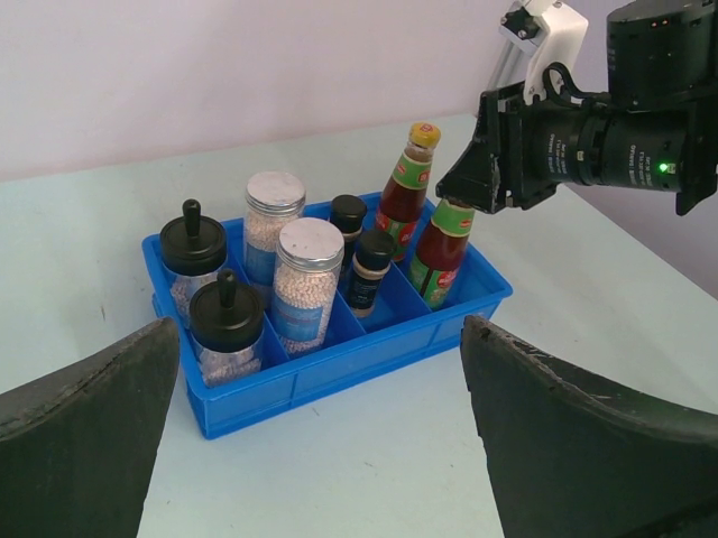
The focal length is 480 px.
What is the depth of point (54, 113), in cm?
61.5
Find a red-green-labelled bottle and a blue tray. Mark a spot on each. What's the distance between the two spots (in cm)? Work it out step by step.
Red-green-labelled bottle: pixel (406, 189), depth ≈ 53.7 cm
Blue tray: pixel (406, 333), depth ≈ 46.4 cm
Offset in the image plane ≈ 15.1 cm
Depth offset = 53.7 − 46.4 = 7.3 cm
Distance = √(offset in the image plane² + depth offset²) = √(15.1² + 7.3²) = 16.8 cm
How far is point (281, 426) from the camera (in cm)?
45.7
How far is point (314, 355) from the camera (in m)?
0.422
